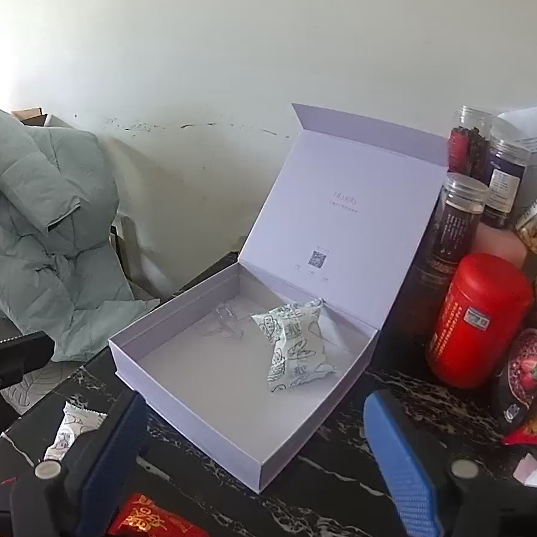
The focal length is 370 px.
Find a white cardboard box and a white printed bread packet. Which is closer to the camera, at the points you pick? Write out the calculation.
White cardboard box: pixel (336, 232), depth ~ 45.9 cm
White printed bread packet: pixel (289, 327), depth ~ 41.0 cm
Comparison: 41.0 < 45.9
Answer: white printed bread packet
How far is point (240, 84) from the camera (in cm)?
60.8
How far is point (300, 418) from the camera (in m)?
0.382
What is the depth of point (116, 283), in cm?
93.1
